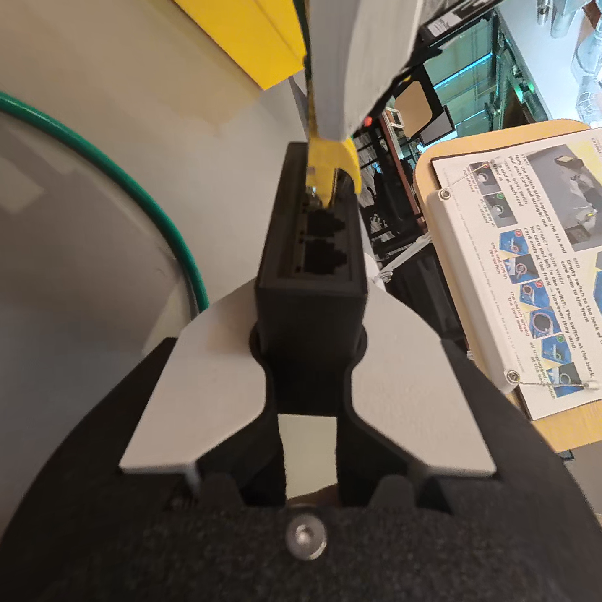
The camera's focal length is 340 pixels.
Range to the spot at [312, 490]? 8.3 inches
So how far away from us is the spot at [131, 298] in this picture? 5.8 inches
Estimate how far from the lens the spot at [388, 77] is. 2.7 inches
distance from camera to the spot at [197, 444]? 2.6 inches
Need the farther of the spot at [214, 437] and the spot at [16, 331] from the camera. the spot at [16, 331]
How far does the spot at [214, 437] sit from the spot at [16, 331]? 3.3 inches
